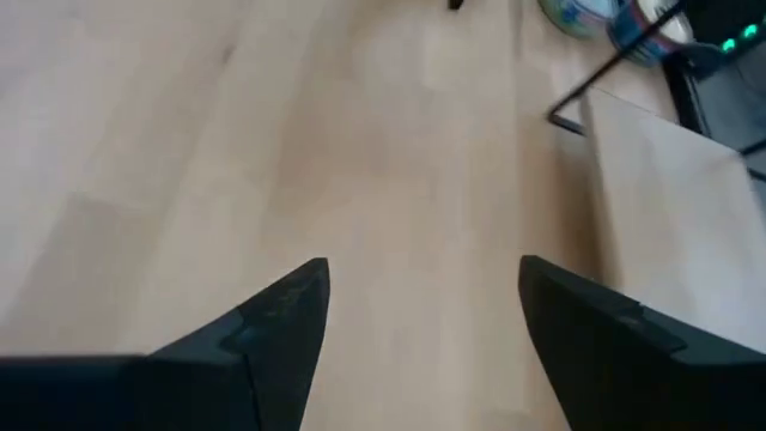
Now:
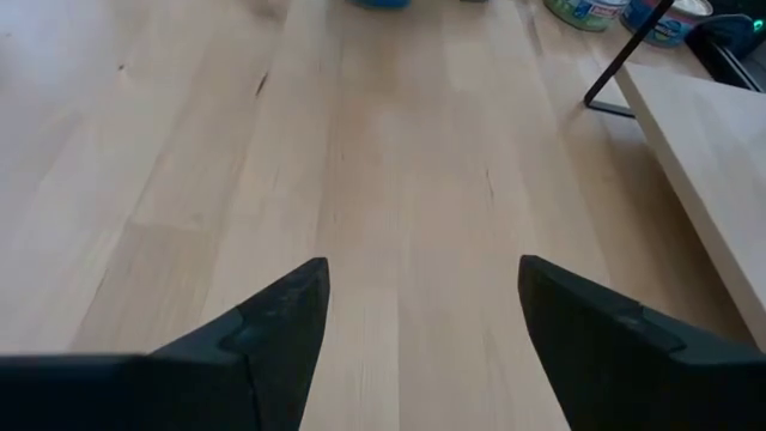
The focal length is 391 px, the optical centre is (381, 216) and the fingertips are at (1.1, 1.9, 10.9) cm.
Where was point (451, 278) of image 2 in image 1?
[384, 277]
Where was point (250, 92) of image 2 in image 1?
[211, 63]
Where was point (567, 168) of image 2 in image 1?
[513, 181]
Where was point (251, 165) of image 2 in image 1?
[203, 146]
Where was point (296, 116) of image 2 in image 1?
[255, 97]
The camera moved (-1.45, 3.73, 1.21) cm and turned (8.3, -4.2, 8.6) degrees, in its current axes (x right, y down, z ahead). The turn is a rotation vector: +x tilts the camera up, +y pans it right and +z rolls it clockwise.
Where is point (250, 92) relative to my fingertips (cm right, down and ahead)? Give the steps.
In image 1: (211, 63)
Lens distortion: small
With the camera's turn undone = (211, 63) rotated by (-8.3, 4.2, -8.6) degrees = (235, 151)
Shift in y = 151 − 92 = 59 px
Pixels from centre = 151 − 216 = -65 px
Depth = (focal length × move down − pixels from centre × move ahead) ÷ shift = (391 × 3.73 − (-65) × 1.21) ÷ 59 = (1458.43 − (-78.65)) ÷ 59 = 1537.08 ÷ 59 = 26.1 cm
Right of the camera = (x − centre x) × depth ÷ focal length = (250 − 381) × 26.1 ÷ 391 = -8.7 cm
Down from the camera = (y − centre y) × depth ÷ focal length = (92 − 216) × 26.1 ÷ 391 = -8.3 cm
From the fingertips = (right, down, depth) − fingertips = (-8.7, -8.3, 26.1) − (1.1, 1.9, 10.9) = (-9.8, -10.2, 15.2) cm
If I closed now, would that point be between the fingertips? no
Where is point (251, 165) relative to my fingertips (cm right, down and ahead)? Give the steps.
In image 1: (203, 146)
Lens distortion: small
With the camera's turn undone = (203, 146) rotated by (-8.3, 4.2, -8.6) degrees = (234, 228)
Shift in y = 228 − 165 = 63 px
Pixels from centre = 228 − 216 = 12 px
Depth = (focal length × move down − pixels from centre × move ahead) ÷ shift = (391 × 3.73 − 12 × 1.21) ÷ 63 = (1458.43 − 14.52) ÷ 63 = 1443.91 ÷ 63 = 22.9 cm
Right of the camera = (x − centre x) × depth ÷ focal length = (251 − 381) × 22.9 ÷ 391 = -7.6 cm
Down from the camera = (y − centre y) × depth ÷ focal length = (165 − 216) × 22.9 ÷ 391 = -3.0 cm
From the fingertips = (right, down, depth) − fingertips = (-7.6, -3.0, 22.9) − (1.1, 1.9, 10.9) = (-8.7, -4.9, 12.0) cm
If I closed now, would that point be between the fingertips? no
